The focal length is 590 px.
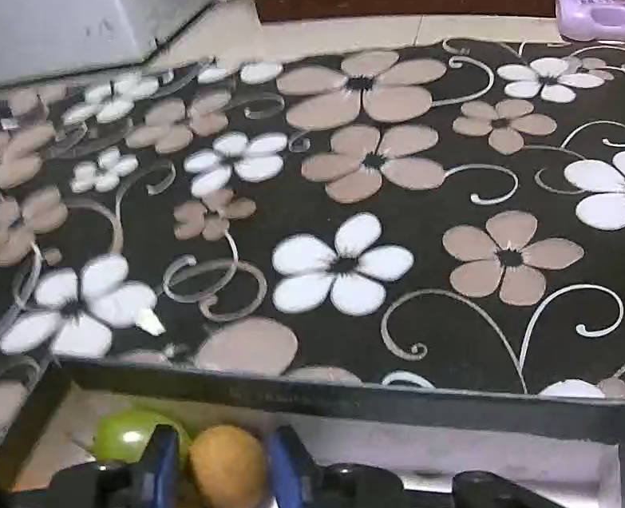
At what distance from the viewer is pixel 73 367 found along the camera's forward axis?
17.4cm

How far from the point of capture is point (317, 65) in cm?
38.5

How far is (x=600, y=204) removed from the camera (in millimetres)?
237

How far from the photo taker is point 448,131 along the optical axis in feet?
0.98

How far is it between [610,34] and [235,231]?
1.33 metres

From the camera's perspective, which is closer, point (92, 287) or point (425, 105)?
point (92, 287)

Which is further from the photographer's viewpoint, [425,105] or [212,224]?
[425,105]

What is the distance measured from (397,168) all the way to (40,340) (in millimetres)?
184

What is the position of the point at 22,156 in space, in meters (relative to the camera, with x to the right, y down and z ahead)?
(-0.203, -0.072, 0.383)

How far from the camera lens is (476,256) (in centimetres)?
23.0

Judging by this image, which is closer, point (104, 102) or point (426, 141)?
point (426, 141)

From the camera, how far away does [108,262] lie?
272 mm

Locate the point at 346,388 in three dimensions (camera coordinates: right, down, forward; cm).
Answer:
(0.9, 3.3, 14.5)

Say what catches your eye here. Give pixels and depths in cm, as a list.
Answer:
- green tomato (127, 432): 16.5 cm
- flowered tablecloth (371, 253): 24.3 cm
- round brown fruit (229, 470): 15.5 cm

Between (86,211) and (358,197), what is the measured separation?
0.15 metres

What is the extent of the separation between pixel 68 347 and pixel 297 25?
1611 millimetres

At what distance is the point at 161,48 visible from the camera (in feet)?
5.78

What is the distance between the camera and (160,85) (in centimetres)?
41.4
